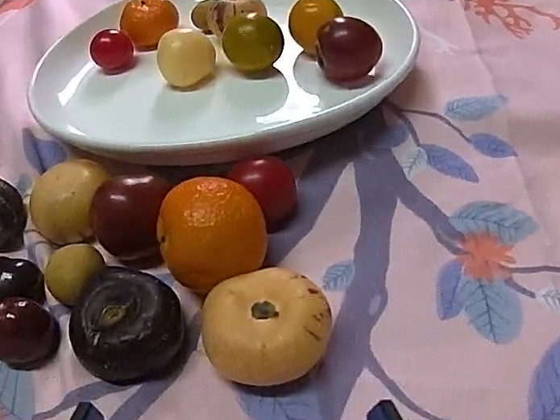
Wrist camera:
Edge to edge, the pale yellow fruit at x=265, y=323 spans 45 mm.
Measured across, the yellow-orange round fruit at x=211, y=229 comes to 42 mm.
From where the picture was taken, the yellow-orange round fruit at x=211, y=229 is about 181 mm away.
Of the pale yellow fruit at x=265, y=323 and the white oval plate, the shallower in depth is the pale yellow fruit.
